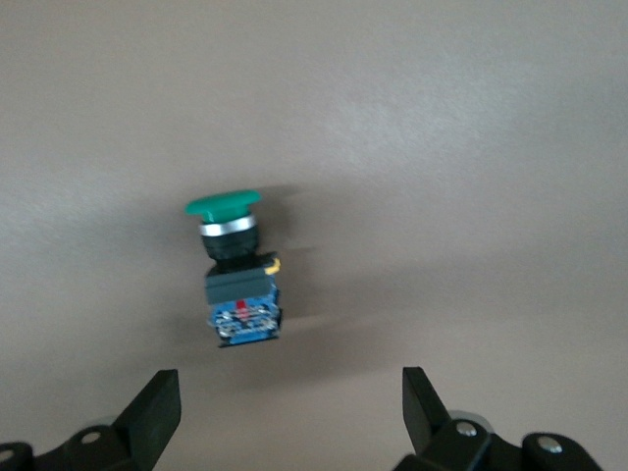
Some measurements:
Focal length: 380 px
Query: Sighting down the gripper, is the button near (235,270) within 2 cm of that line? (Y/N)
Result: N
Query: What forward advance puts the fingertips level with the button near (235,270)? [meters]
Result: Approximately 0.043 m
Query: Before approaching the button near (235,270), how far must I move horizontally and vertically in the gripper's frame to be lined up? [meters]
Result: Left: 0.031 m / up: 0.037 m
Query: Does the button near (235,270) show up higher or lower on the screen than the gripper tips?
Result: Higher
